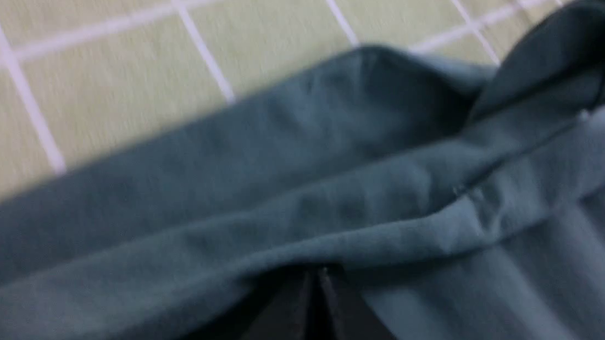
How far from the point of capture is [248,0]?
17.6 centimetres

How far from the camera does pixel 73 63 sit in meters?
0.147

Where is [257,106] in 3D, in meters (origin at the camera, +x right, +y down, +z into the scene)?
(-0.014, -0.020, 0.155)

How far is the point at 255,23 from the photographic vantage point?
173 millimetres

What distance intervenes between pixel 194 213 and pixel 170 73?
48mm

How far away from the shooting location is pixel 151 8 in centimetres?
16.3

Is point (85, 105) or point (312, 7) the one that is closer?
point (85, 105)

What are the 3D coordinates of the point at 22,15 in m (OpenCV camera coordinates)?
(-0.082, -0.045, 0.147)

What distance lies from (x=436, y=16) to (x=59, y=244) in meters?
0.159

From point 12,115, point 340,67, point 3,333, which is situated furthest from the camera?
point 340,67

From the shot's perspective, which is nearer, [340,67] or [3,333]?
[3,333]

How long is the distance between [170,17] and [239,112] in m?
0.042

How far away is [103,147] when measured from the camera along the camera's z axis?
14.1 cm

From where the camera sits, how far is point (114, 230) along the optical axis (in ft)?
0.428

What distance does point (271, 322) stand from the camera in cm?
8.7

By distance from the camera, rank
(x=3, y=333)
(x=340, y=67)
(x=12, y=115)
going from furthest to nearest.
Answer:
(x=340, y=67)
(x=12, y=115)
(x=3, y=333)

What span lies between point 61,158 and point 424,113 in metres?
0.115

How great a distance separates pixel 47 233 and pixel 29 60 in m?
0.053

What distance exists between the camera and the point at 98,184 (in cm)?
13.3

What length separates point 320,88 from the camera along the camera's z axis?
0.165 metres

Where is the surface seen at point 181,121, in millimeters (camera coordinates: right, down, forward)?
(-36, -15, 149)

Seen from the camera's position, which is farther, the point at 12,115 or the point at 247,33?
the point at 247,33

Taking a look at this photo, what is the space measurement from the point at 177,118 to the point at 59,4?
4.9cm
